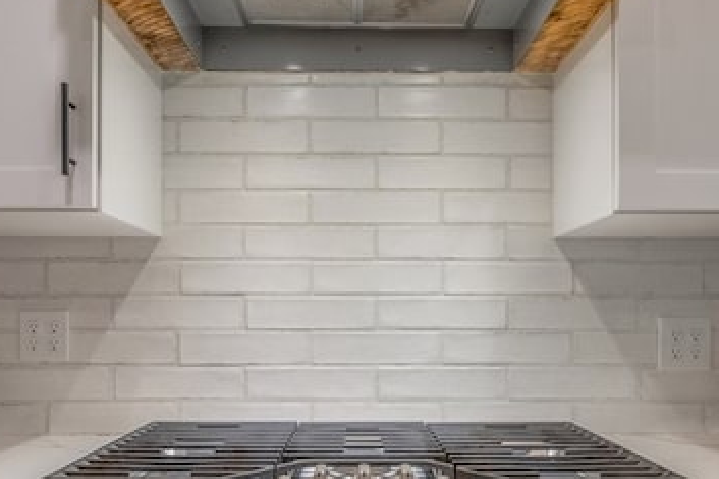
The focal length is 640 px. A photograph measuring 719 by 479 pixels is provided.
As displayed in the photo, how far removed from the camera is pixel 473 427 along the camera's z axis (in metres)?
1.34

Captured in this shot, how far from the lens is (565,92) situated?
1.42 meters

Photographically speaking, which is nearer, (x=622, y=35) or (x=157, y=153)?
(x=622, y=35)

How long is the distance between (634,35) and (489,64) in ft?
1.21

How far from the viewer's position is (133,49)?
131 cm

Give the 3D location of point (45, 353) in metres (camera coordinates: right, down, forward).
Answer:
(-0.72, 0.26, 1.43)

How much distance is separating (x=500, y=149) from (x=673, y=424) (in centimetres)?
75

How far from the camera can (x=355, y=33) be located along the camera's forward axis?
1450mm

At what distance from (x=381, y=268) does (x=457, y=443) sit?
0.46 meters

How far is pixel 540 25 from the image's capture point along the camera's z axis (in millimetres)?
1249

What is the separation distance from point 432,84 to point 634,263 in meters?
0.62

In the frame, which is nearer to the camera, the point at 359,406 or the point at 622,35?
the point at 622,35

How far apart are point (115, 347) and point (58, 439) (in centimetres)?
23

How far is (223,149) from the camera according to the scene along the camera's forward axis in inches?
59.1

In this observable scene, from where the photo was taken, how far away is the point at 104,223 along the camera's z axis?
4.10ft

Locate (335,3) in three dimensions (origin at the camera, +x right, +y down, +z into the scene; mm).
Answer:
(-48, -460, 1321)

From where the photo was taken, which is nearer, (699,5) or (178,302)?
(699,5)

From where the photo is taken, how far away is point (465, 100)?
1.51 meters

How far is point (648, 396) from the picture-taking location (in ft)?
4.71

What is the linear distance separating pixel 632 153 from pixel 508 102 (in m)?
0.45

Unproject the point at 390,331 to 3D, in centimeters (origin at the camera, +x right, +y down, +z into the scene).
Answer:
(7, 22, 146)
